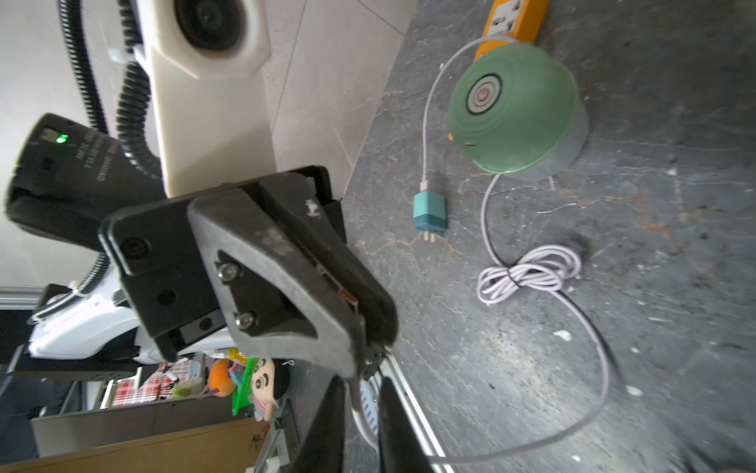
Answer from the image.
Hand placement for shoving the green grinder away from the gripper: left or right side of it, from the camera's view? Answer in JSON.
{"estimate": "left"}

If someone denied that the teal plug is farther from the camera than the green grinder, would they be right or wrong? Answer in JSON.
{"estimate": "wrong"}

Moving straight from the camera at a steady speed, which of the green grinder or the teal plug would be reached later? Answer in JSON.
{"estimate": "the teal plug"}

